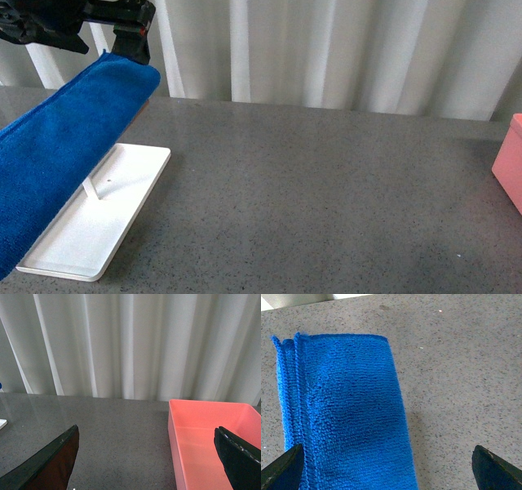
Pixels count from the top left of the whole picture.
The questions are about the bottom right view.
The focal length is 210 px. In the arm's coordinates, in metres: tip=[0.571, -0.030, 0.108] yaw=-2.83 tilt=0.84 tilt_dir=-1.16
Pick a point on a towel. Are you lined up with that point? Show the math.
Towel: pixel (348, 438)
Going straight down, the gripper lands at: (385, 459)
Offset right in the image ≈ -0.023 m
Offset up in the image ≈ 0.011 m
Image right, in the arm's axes = (cos(yaw), sin(yaw)) = (cos(-2.83), sin(-2.83)) = (-0.952, -0.307)
Image up, in the arm's axes = (-sin(yaw), cos(yaw)) = (0.307, -0.952)
Move = offset right * image right + offset up * image up = -0.023 * (-0.952, -0.307) + 0.011 * (0.307, -0.952) = (0.025, -0.003) m
Goal = tip + move = (0.571, -0.030) + (0.025, -0.003) = (0.596, -0.033) m
Length of the move = sqrt(0.025^2 + (-0.003)^2) = 0.025 m
Lined up (within 0.02 m)? 0.025 >= 0.02, so no
